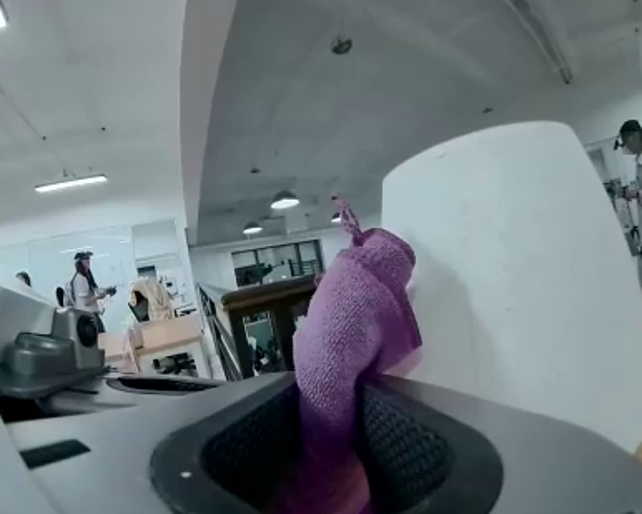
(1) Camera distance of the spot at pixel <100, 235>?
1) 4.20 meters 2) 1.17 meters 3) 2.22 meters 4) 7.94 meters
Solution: 1
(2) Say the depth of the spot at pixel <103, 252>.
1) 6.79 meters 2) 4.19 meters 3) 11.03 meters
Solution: 2
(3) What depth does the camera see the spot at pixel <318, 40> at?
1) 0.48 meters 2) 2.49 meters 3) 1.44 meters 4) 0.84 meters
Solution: 2
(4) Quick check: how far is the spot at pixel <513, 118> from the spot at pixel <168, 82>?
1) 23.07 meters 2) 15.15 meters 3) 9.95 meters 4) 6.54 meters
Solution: 4
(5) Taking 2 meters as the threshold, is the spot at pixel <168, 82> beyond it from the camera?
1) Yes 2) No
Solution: 1
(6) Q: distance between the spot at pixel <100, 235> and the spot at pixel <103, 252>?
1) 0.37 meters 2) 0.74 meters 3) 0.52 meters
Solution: 1
